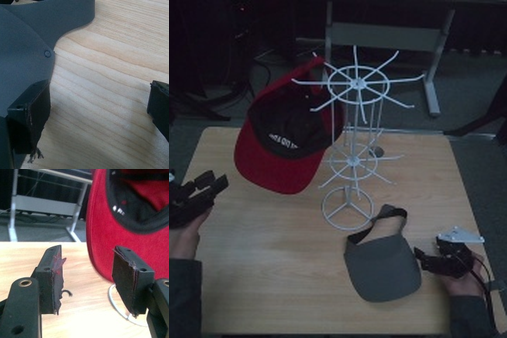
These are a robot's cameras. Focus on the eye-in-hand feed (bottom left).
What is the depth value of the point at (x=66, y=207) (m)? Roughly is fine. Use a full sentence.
From the viewpoint of this photo, the point at (x=66, y=207) is 1.79 m away.
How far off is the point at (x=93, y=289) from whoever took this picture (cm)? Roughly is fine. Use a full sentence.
The camera is separated from the point at (x=93, y=289) by 40 cm.
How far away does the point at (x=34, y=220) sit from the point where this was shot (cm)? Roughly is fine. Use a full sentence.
Looking through the camera, the point at (x=34, y=220) is about 201 cm away.
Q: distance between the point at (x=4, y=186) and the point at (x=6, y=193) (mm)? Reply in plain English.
Straight-line distance, the point at (x=4, y=186) to the point at (x=6, y=193): 89 mm.
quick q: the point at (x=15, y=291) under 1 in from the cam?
no
